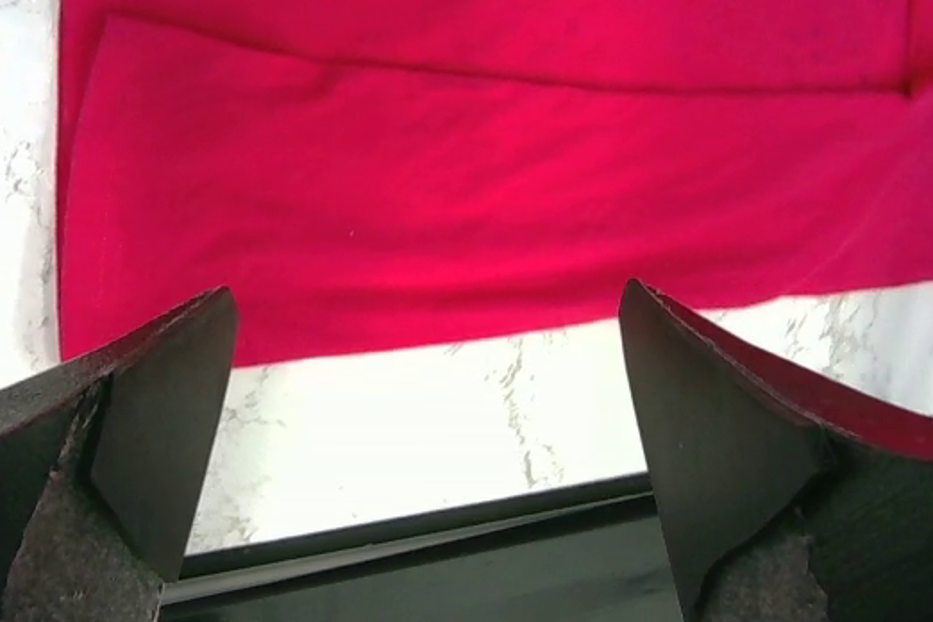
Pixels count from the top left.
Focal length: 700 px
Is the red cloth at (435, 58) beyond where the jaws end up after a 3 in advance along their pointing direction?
yes

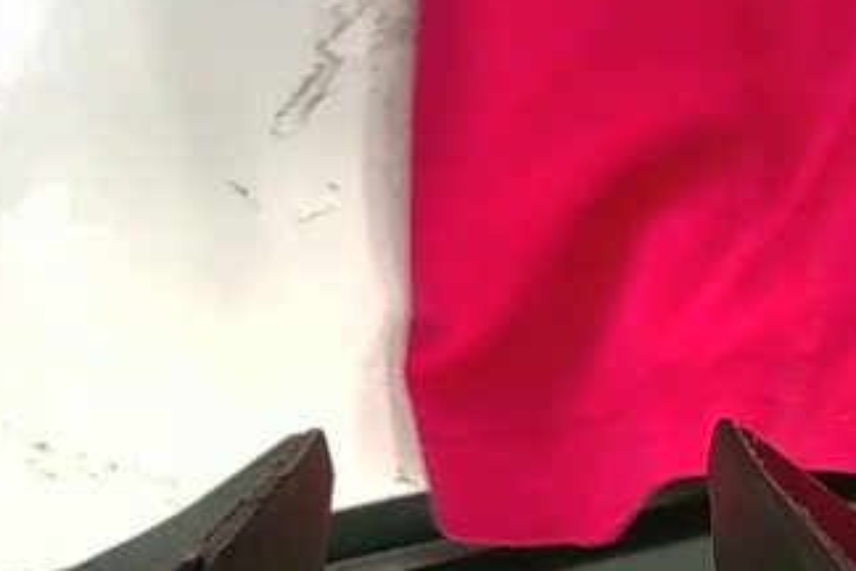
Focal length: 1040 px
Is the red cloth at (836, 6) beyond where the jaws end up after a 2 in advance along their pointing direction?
yes

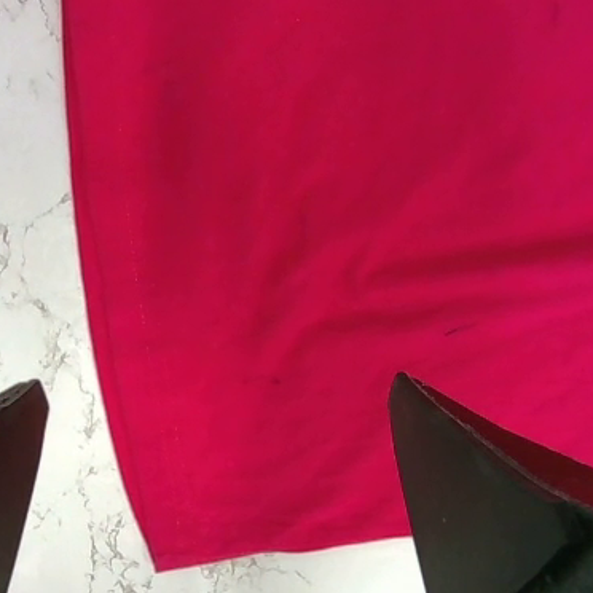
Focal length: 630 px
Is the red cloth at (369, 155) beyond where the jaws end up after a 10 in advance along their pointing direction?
no

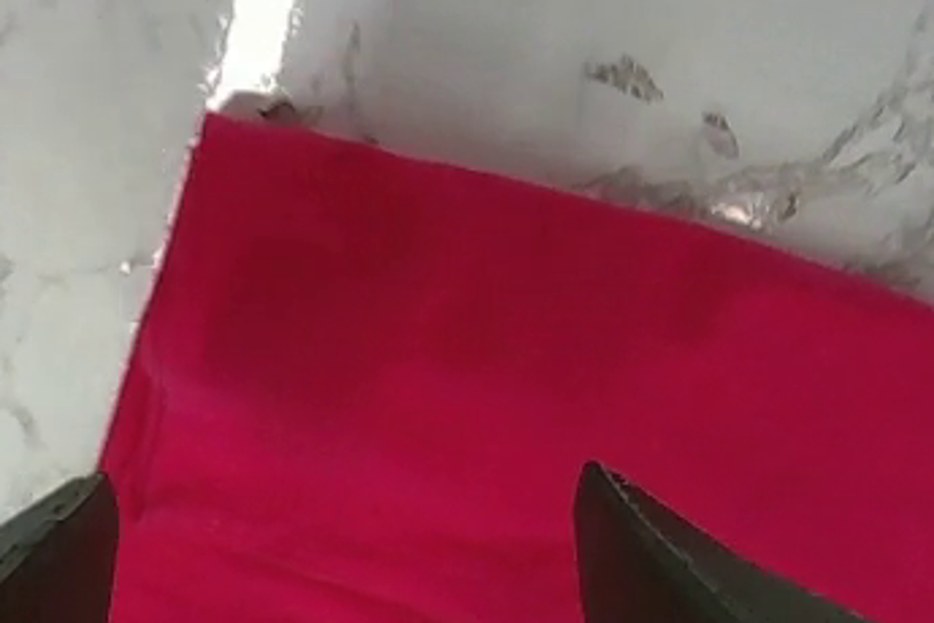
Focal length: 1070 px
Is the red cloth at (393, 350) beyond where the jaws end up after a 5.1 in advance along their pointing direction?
no

